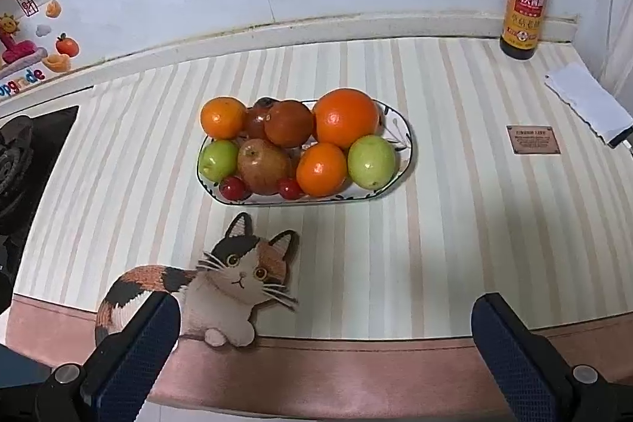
Estimate how far the smaller red fruit at pixel (289, 188) lies from the orange at pixel (345, 113) in the physical scene. Give it in cm. I get 10.7 centimeters.
How wide do my fingers need to spread to hold the orange at pixel (345, 113), in cm? Close to 7.9 centimeters.
What distance is the orange at pixel (345, 113) from the camera at, in cm? Around 41.6 centimeters.
what depth is the smaller red fruit at pixel (289, 188) at
Give it in cm. Roughly 42.1 centimeters.
How far away does the fruit plate sit from the point where this was shot, in cm? It's roughly 46.7 centimeters from the lens.
